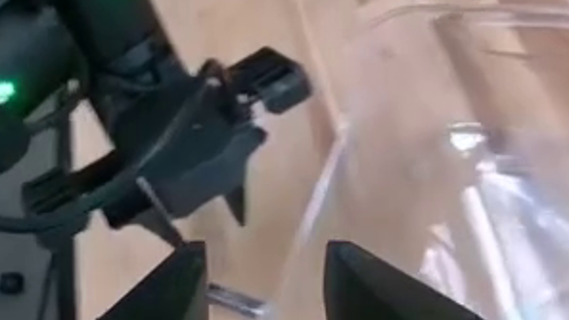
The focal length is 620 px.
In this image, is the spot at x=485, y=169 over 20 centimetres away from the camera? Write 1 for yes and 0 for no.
1
